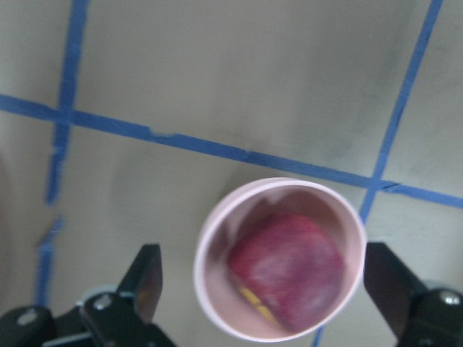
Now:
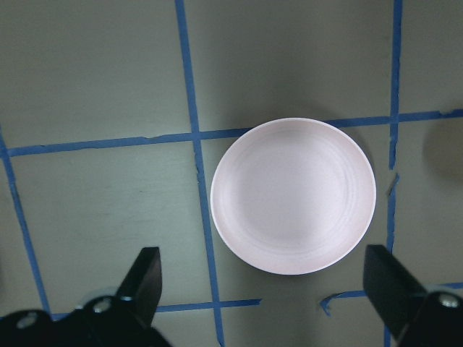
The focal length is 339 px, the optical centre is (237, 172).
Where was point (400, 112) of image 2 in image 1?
[77, 108]
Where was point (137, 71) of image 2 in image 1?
out of view
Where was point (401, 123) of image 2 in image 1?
[78, 129]
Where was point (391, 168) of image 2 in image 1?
[48, 204]
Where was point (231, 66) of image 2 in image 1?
out of view
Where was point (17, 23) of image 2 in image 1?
out of view
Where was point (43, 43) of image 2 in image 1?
out of view
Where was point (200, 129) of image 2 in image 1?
out of view
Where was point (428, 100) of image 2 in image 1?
[133, 104]
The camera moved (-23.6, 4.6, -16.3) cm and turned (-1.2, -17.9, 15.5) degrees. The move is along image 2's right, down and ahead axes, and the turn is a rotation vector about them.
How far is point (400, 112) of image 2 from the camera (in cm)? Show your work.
Match in image 1: (77, 108)
Lens distortion: small
Without the rotation = (77, 108) rotated by (1.2, 17.9, -15.5) degrees = (181, 135)
Parallax in x = 181 - 400 = -219 px
Pixels from centre = 181 - 237 = -56 px
Depth = (focal length * move right - pixels from centre * move ahead) / parallax = (339 * (-23.6) - (-56) * (-16.3)) / (-219) = (-8000.4 - 912.8) / (-219) = -8913.2 / (-219) = 40.7 cm
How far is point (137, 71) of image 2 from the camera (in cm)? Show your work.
Match in image 1: out of view, so can't triangulate
Depth by eye: about 39.5 cm
